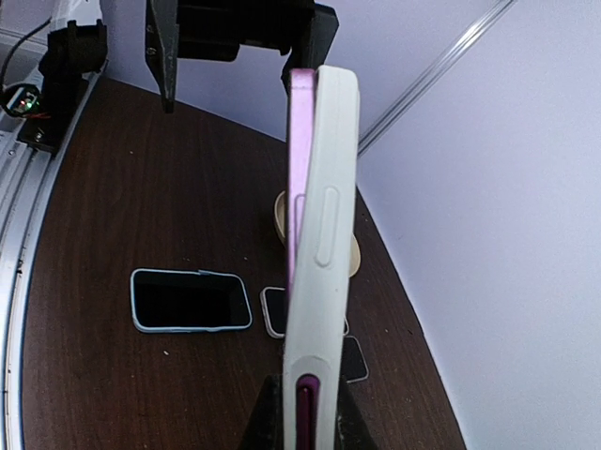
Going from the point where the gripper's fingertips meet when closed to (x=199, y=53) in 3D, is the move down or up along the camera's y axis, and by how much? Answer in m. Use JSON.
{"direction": "up", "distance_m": 0.180}

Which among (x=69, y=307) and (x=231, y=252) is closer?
(x=69, y=307)

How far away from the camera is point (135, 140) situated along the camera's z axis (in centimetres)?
46.0

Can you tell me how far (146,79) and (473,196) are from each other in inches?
30.00

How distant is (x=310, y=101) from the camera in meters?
0.078

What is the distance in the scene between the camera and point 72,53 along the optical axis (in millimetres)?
287

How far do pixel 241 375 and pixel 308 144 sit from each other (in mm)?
341

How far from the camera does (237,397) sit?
320 millimetres

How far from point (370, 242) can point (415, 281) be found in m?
0.146

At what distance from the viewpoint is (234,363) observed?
0.347m

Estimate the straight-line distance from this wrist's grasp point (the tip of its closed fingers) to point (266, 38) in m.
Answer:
0.225

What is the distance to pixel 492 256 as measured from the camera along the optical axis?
1.943ft

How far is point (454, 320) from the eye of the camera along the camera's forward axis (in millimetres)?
623

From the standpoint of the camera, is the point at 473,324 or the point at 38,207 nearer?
the point at 38,207

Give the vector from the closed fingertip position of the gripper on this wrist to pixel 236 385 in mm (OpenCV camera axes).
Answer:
(-81, 134, 237)

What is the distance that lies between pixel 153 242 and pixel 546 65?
34.66 inches

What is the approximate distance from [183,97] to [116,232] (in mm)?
415

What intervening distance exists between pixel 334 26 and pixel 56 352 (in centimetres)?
36.7

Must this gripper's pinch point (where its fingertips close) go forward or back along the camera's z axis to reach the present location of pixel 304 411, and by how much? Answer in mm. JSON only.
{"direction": "back", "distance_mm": 35}

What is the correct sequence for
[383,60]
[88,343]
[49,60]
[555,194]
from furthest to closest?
[383,60], [555,194], [49,60], [88,343]

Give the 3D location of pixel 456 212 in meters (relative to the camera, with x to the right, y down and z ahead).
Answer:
(0.349, -0.024, 0.676)

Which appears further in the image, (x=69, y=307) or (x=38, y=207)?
(x=38, y=207)

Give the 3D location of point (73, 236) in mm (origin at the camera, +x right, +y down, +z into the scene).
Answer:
(-270, 17, 304)

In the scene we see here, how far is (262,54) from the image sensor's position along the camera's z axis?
0.620 m

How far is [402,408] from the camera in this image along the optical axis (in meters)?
0.462

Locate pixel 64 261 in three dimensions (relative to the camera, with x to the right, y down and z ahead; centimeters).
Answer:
(-26.6, 4.3, 28.1)

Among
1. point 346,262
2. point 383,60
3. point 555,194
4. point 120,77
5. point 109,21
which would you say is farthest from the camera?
point 383,60
